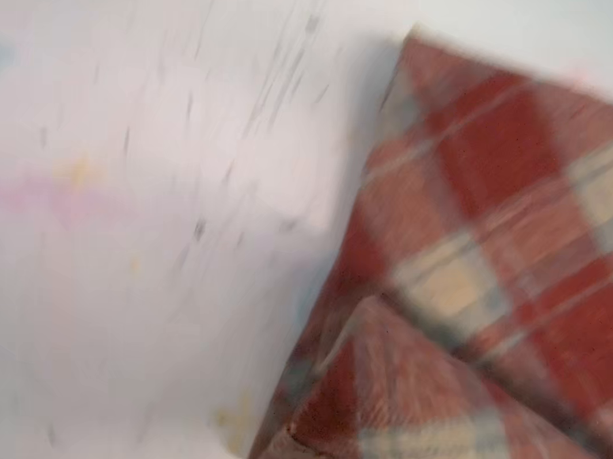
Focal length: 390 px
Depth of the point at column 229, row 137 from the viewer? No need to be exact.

0.21 metres.

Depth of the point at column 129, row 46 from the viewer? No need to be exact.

0.22 metres.

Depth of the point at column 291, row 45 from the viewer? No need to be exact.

0.23 metres.

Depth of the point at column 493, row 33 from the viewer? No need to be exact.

0.25 metres.

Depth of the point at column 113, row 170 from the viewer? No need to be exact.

0.19 metres.

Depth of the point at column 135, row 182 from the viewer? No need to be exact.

0.19 metres.

